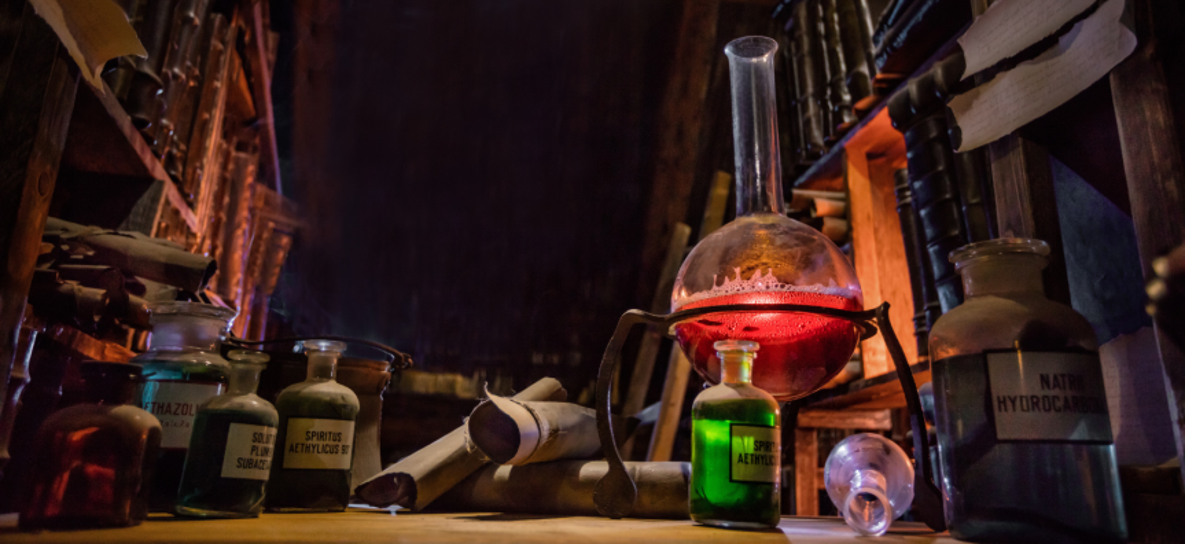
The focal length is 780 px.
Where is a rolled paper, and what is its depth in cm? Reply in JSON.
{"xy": [567, 488], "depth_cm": 60.5}
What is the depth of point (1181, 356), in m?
0.455
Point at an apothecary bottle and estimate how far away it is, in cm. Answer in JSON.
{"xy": [181, 379], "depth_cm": 54.4}
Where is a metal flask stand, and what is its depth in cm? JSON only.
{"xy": [624, 484], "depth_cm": 54.7}
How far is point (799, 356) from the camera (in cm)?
58.6
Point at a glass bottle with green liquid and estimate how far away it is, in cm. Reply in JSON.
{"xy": [735, 447], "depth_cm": 50.1}
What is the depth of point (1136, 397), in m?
0.534
